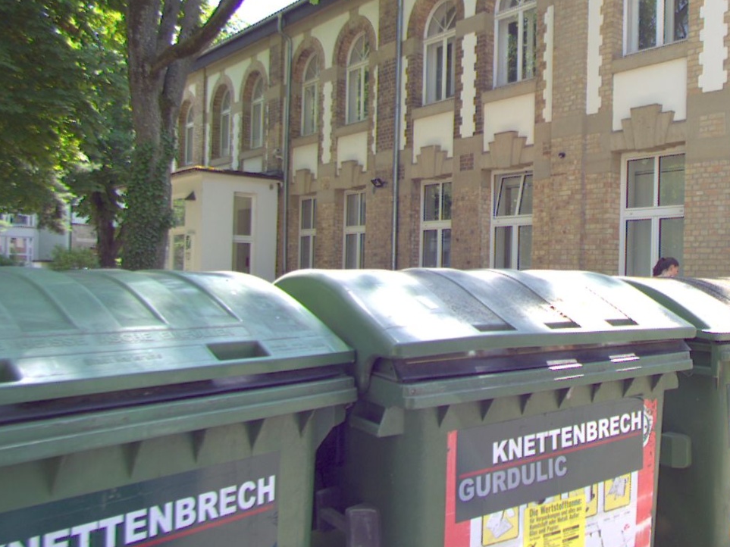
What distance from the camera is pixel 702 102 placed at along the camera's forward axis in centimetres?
965

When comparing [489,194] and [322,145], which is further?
[322,145]

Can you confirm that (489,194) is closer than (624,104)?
No

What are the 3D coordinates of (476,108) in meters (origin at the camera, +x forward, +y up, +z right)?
(13.51, 2.89, 2.03)

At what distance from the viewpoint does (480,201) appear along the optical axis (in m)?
13.4

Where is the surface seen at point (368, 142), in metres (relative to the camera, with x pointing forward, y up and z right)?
(16.36, 2.73, 0.10)

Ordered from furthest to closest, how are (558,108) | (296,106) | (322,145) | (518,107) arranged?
1. (296,106)
2. (322,145)
3. (518,107)
4. (558,108)

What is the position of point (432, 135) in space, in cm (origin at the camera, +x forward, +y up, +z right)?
(1463, 258, 133)

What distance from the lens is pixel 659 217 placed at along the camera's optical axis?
10.5 m

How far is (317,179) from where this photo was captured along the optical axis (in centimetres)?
1812

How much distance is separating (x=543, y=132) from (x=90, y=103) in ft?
28.0

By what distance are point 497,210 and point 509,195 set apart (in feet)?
2.69

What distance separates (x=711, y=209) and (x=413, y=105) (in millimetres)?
7026

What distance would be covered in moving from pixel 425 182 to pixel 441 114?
1.42 meters

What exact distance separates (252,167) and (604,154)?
39.6 ft

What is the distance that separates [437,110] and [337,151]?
3.67 m

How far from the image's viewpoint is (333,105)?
57.7 feet

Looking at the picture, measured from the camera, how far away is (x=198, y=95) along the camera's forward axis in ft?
78.5

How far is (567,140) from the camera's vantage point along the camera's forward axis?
1148 centimetres

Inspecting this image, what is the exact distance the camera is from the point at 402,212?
15.3m

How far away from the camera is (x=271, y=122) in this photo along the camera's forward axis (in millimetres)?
19896

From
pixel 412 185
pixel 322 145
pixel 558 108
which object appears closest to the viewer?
pixel 558 108

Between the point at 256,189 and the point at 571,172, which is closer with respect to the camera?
the point at 571,172
